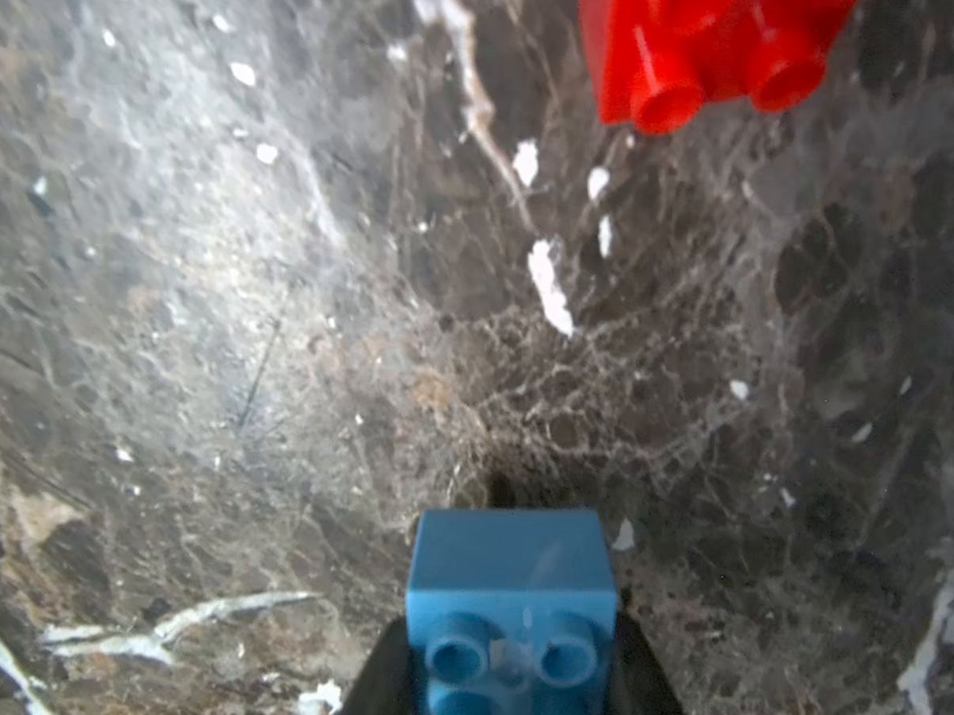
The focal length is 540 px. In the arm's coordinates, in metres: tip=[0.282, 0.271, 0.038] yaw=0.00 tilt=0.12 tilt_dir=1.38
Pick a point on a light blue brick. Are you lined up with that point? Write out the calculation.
Light blue brick: pixel (514, 592)
Where the gripper would land: (503, 644)
Error right in the picture ≈ 0.002 m
Error up in the picture ≈ 0.019 m
Picture right, in the arm's axes = (cos(yaw), sin(yaw)) = (cos(0.00), sin(0.00)) = (1.000, 0.000)
Picture up, in the arm's axes = (-sin(yaw), cos(yaw)) = (0.000, 1.000)
Move = error right × picture right + error up × picture up = 0.002 × (1.000, 0.000) + 0.019 × (0.000, 1.000) = (0.002, 0.019) m
New position = tip + move = (0.282, 0.271) + (0.002, 0.019) = (0.284, 0.290) m
Distance to move = √(0.002² + 0.019²) = 0.019 m
Lined up (within 0.02 m)? 0.019 < 0.02, so yes
